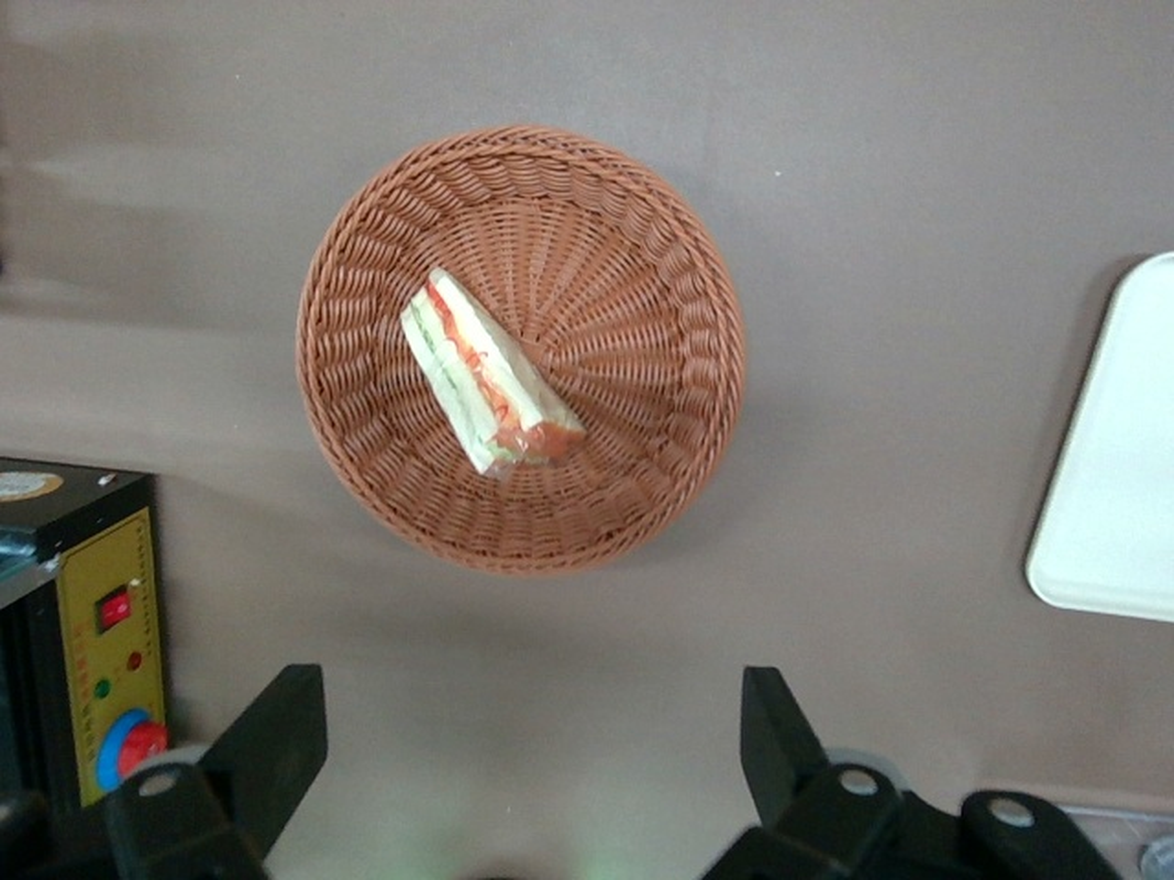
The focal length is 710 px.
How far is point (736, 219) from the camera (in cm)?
48.3
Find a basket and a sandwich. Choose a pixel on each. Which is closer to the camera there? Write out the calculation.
Basket: at (641, 257), depth ~ 48.3 cm
Sandwich: at (487, 378), depth ~ 41.8 cm
Comparison: 41.8 < 48.3
Closer to the camera: sandwich
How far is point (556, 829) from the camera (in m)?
0.631
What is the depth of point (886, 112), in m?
0.462
